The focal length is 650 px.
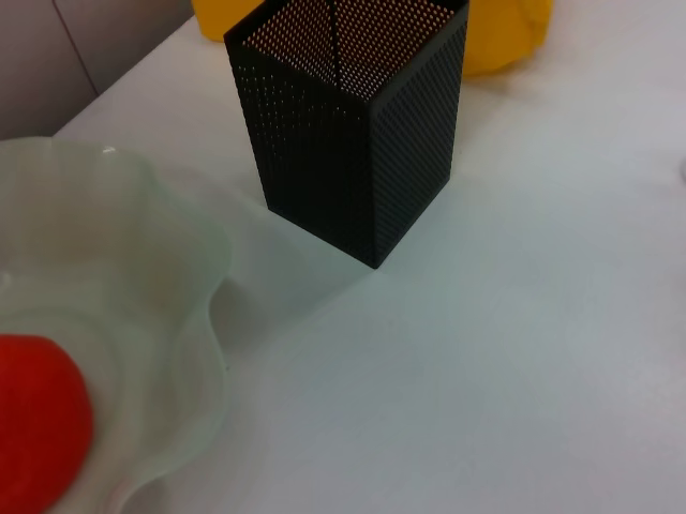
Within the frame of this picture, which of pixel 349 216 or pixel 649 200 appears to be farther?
pixel 649 200

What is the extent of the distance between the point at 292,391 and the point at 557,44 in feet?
0.886

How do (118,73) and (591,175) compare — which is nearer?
(591,175)

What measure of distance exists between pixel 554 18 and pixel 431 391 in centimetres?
26.6

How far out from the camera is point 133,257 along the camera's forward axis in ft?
1.025

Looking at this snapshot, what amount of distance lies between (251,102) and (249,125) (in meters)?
0.017

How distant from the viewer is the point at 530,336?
29.6cm

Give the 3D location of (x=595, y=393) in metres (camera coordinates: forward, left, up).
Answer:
(0.280, -0.110, -0.057)

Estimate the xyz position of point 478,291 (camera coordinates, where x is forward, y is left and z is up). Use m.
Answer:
(0.311, -0.068, -0.016)

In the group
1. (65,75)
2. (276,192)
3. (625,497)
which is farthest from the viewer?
(65,75)

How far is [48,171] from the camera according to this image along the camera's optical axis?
0.313 m

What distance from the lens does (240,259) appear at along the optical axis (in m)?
0.331

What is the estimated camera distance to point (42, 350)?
10.00 inches

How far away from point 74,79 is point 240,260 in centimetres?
19.5

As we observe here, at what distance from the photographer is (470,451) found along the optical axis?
27.0 centimetres

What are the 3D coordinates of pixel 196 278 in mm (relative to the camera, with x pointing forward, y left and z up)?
(271, 58, -8)

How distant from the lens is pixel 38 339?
0.845 ft

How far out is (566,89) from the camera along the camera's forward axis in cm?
38.1

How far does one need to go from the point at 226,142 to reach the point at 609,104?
21.8 centimetres

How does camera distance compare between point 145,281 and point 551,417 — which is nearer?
point 551,417

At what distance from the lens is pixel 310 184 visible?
0.299 metres

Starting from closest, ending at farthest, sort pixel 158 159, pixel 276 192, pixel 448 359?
pixel 448 359 → pixel 276 192 → pixel 158 159

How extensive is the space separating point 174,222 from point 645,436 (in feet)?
0.711
